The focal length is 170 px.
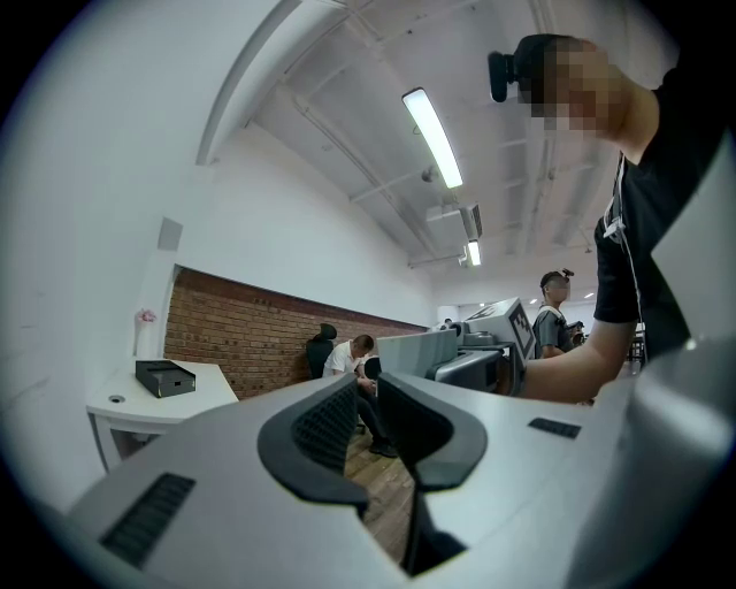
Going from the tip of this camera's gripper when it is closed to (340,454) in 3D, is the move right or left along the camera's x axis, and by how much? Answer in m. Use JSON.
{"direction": "left", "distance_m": 0.022}

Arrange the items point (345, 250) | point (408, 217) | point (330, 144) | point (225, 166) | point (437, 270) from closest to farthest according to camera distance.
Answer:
point (225, 166) → point (330, 144) → point (345, 250) → point (408, 217) → point (437, 270)

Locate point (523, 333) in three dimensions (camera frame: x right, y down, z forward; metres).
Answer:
(0.174, 0.042, 0.151)

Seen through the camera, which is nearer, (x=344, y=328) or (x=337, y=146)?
(x=337, y=146)

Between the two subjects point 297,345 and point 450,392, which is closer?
point 450,392

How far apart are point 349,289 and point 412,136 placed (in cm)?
204.0

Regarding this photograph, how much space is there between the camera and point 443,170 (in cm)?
154.5

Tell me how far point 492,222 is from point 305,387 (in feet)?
13.216

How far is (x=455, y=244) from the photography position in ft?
9.143

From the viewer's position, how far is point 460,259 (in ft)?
10.968

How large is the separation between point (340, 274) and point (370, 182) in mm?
1300

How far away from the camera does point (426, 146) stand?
1.634m

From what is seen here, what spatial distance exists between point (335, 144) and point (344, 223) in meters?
1.000

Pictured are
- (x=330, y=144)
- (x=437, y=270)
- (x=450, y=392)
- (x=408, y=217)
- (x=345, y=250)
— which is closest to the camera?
(x=450, y=392)

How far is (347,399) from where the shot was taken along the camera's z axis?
89 millimetres

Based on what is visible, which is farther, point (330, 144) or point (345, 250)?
point (345, 250)

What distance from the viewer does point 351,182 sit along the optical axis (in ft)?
6.996

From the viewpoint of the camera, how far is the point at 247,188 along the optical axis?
1.232 metres

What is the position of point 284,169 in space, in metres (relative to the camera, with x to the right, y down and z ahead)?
(-0.878, -1.346, 1.522)

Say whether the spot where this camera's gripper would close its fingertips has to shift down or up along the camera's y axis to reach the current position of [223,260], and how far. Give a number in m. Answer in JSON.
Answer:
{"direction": "up", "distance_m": 0.321}

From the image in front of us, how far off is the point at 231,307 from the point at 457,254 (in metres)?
3.804

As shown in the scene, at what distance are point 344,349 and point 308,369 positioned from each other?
59.1cm

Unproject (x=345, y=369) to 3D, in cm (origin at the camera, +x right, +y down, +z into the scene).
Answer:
(-19.4, 69.6, 152.9)

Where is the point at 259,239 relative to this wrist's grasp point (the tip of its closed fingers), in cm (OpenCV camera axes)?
(-95.2, -54.0, 124.1)

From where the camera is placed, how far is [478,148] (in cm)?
154.1

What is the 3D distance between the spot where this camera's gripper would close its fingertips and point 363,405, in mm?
1754

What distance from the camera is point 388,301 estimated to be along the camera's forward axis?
3.102 m
